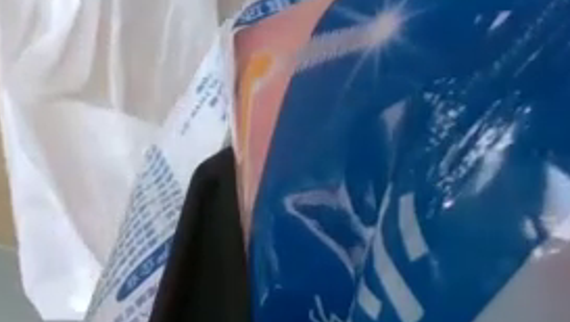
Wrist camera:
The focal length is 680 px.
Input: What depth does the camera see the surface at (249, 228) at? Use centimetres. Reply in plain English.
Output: It's about 8.1 centimeters away.
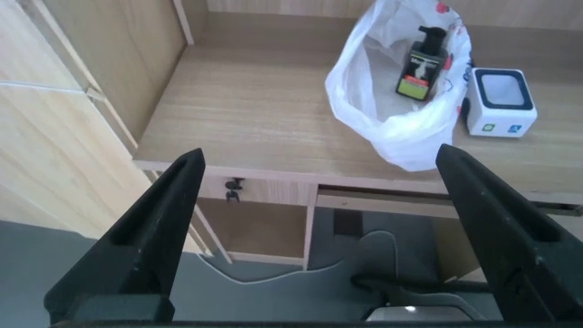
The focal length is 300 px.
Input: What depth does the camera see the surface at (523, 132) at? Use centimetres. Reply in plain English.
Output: It's about 52.3 centimeters away.
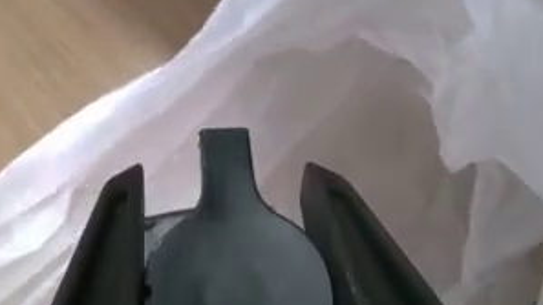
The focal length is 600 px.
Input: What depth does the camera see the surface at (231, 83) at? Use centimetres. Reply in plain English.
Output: It's about 23.6 centimeters away.
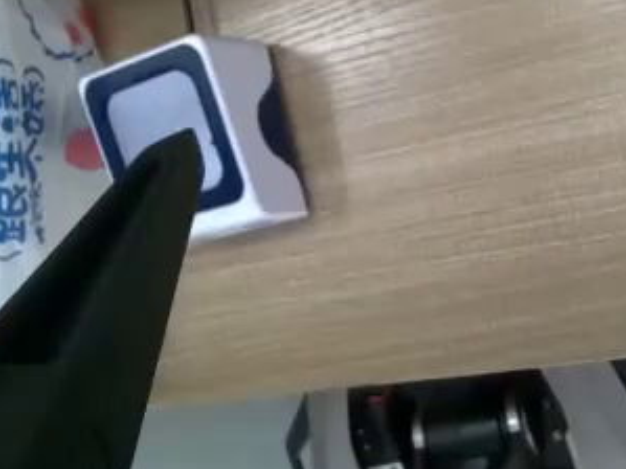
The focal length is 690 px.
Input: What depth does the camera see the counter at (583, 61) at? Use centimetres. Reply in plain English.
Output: It's about 32.9 centimeters away.
